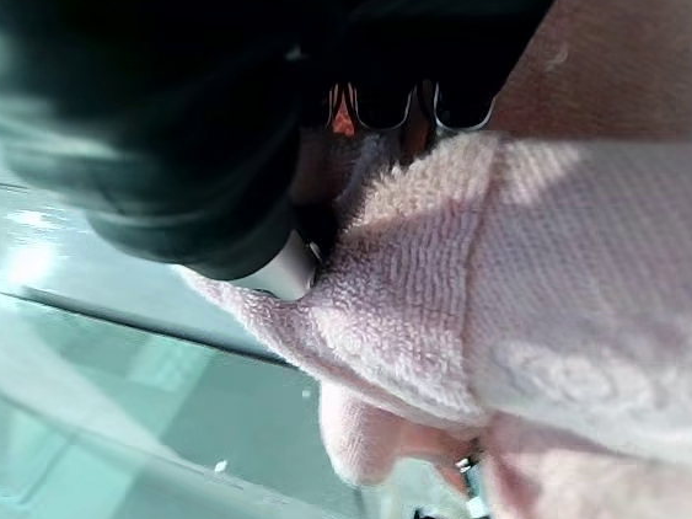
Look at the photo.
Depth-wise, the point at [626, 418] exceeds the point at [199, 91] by 0.066 m.
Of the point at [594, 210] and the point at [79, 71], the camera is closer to the point at [79, 71].
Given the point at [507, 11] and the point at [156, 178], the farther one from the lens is the point at [507, 11].
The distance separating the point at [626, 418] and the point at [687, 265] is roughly 0.067 m.
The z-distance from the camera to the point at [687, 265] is 0.097 m.
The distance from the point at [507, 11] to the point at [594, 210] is 0.053 m.
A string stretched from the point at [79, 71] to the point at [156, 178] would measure 0.020 m.
